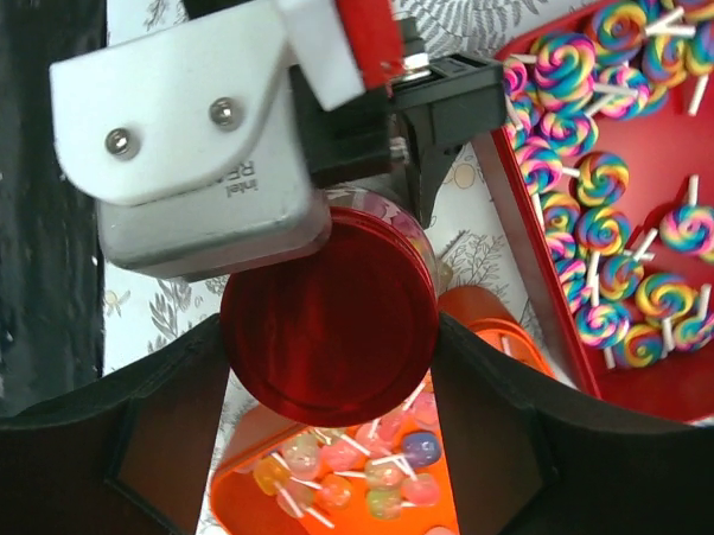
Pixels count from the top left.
Counting only the direction the gripper points, the red tray @ (664, 146) is ahead of the jaw tips by 0.11 m.
The red tray @ (664, 146) is positioned to the gripper's right.
